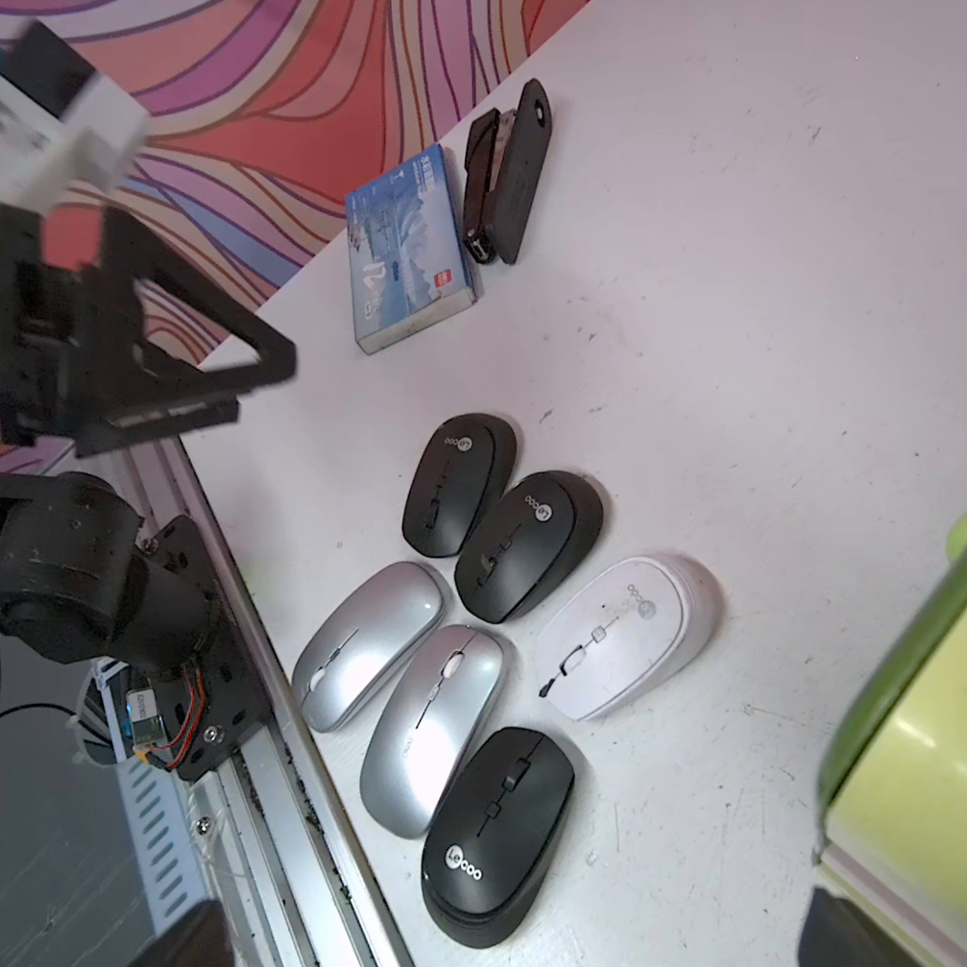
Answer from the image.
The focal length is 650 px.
How far must the fingertips go to be at the silver mouse near [439, 702]?
(A) 58.4 centimetres
(B) 5.6 centimetres
(C) 26.8 centimetres
(D) 12.3 centimetres
C

So if I just push forward from here, do I pass within 4.3 centimetres of the white mouse near [625, 634]?
(A) No
(B) Yes
A

How far to go forward till I'm level with the white mouse near [625, 634]?
(A) 21.6 centimetres
(B) 42.7 centimetres
(C) 84.4 centimetres
A

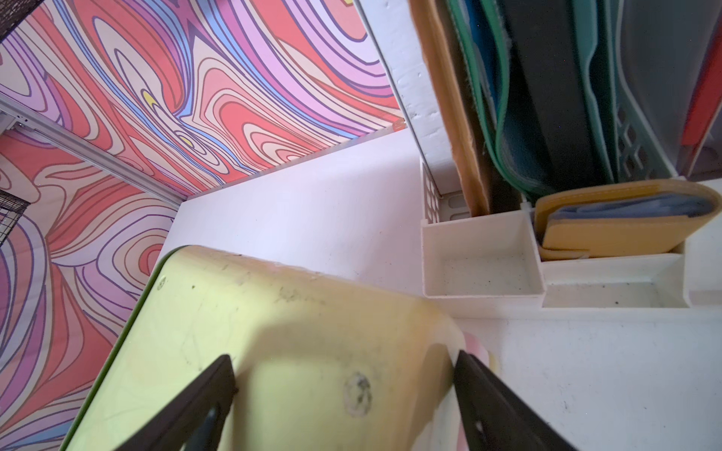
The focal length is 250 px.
How far must the fingertips go to be at the yellow pouch near [570, 238]?
(A) 8.3 centimetres
(B) 17.8 centimetres
B

How far to go forward till I'm level with the white divided tray near [615, 285]?
(A) 10.7 centimetres
(B) 19.0 centimetres
A

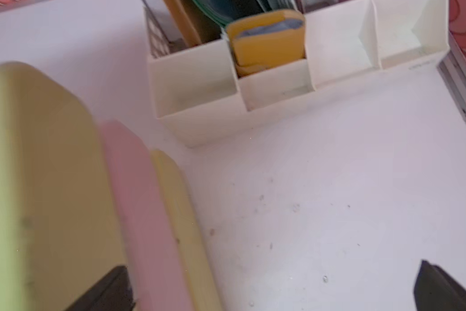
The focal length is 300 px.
How far must the fingertips go to be at the yellow pouch near [261, 52]?
(A) 33.9 centimetres
(B) 23.3 centimetres
B

How far to go forward till I'm level with the white divided tray near [371, 37]?
(A) 7.8 centimetres
(B) 15.0 centimetres
(C) 4.1 centimetres
(D) 28.8 centimetres
D

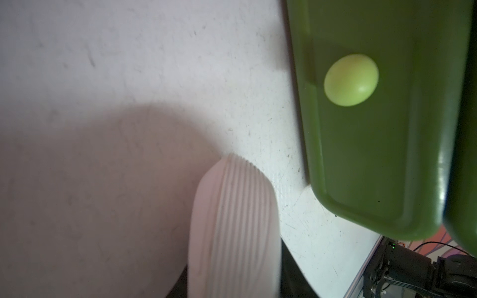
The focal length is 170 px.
How far must the fingertips go to be at the round green knob near [351, 77]?
(A) 10.0 centimetres
(B) 20.4 centimetres
(C) 7.0 centimetres
(D) 14.3 centimetres
A

How far to go forward till I'm level with the green top drawer near [380, 145]?
(A) 2.2 centimetres
(B) 3.6 centimetres
(C) 6.0 centimetres
(D) 9.9 centimetres
A

